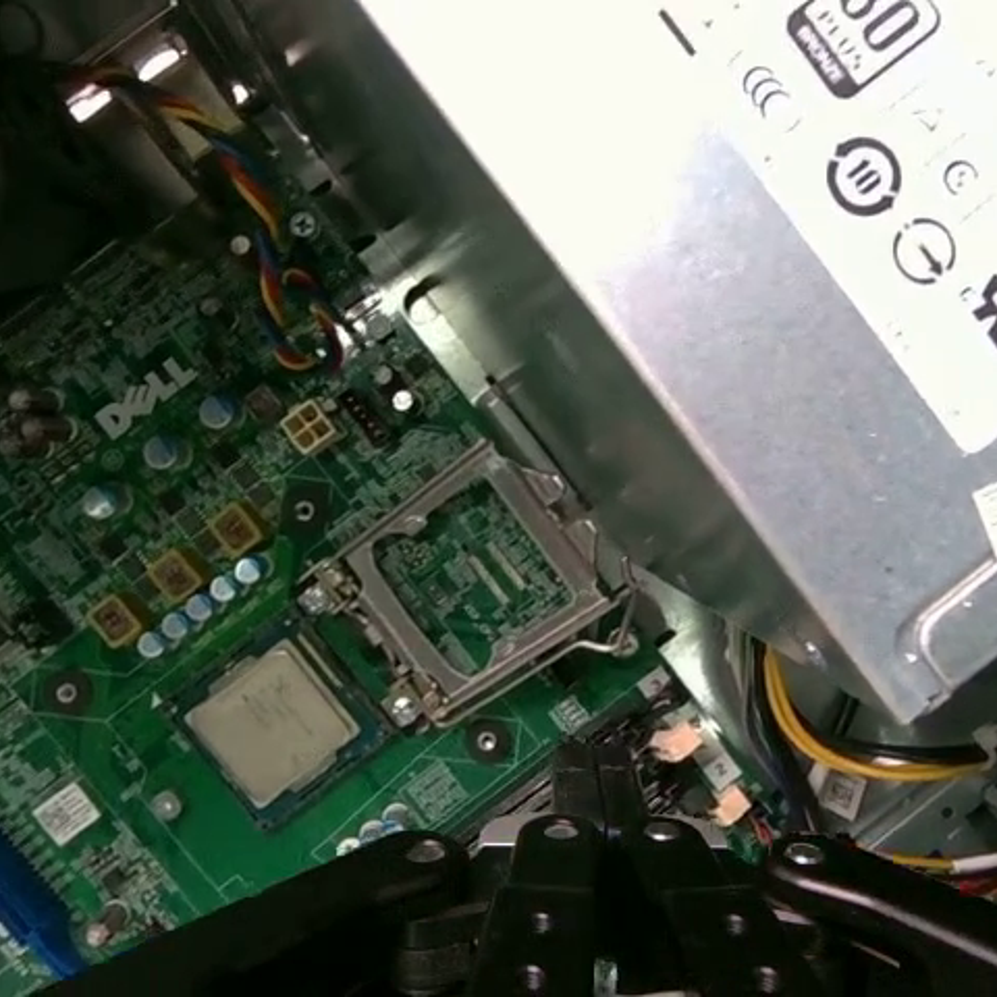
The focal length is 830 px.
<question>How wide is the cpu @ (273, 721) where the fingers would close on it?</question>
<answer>Around 34 mm.</answer>
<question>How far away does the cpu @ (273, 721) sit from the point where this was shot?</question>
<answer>Around 203 mm.</answer>
